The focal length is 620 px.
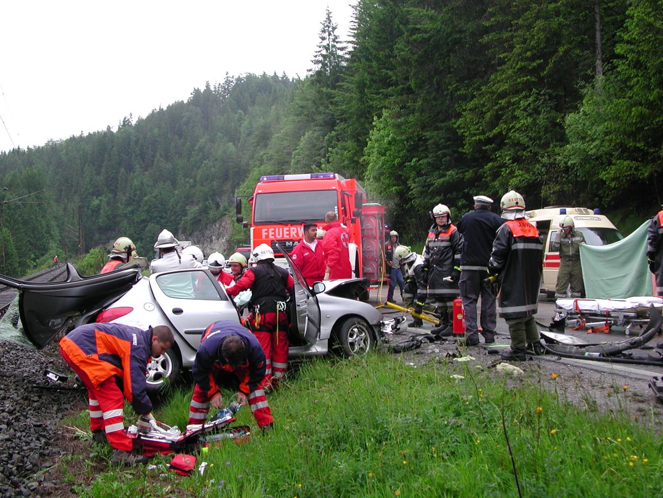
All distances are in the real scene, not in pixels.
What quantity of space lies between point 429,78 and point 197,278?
25.7 meters

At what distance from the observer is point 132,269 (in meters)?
7.70

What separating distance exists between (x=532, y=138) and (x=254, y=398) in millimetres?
21091

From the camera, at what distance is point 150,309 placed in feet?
23.0

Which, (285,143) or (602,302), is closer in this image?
(602,302)

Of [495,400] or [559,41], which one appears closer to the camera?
[495,400]

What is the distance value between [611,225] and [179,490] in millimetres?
13493

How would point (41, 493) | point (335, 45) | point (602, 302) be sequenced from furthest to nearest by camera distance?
point (335, 45), point (602, 302), point (41, 493)

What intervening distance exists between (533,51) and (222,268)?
1880 centimetres

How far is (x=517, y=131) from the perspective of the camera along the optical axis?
2420cm

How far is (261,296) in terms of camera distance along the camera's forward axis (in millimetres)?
7020

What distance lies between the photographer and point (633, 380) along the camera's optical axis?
559 centimetres

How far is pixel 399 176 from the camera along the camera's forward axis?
33938 millimetres

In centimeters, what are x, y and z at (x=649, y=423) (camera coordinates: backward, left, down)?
(-416, -214, 117)

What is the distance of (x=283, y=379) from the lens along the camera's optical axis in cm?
697

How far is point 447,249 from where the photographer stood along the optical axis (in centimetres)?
888

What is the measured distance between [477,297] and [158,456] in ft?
14.2

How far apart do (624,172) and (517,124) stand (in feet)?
19.4

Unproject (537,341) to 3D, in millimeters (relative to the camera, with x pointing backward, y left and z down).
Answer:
(-6855, -2285, 1018)

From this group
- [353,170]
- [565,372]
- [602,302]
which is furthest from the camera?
[353,170]

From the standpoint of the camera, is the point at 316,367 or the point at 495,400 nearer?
the point at 495,400

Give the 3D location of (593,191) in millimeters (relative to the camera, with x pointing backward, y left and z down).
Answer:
(-22109, -9360, -2042)

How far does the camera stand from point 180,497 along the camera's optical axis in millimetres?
4344
